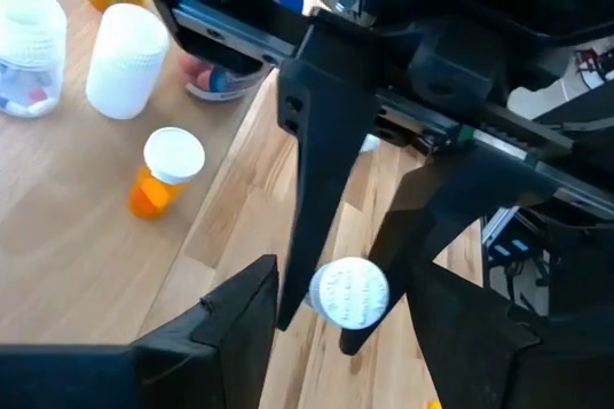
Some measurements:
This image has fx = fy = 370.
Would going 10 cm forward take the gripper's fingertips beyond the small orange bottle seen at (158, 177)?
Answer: yep
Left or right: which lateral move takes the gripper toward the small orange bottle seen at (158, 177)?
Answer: left
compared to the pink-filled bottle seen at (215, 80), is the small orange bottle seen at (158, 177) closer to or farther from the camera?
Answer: closer
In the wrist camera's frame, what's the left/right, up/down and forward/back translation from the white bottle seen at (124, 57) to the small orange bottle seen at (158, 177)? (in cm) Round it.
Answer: 3 to the right; 6 down; 2 back
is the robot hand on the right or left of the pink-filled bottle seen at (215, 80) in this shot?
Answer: right
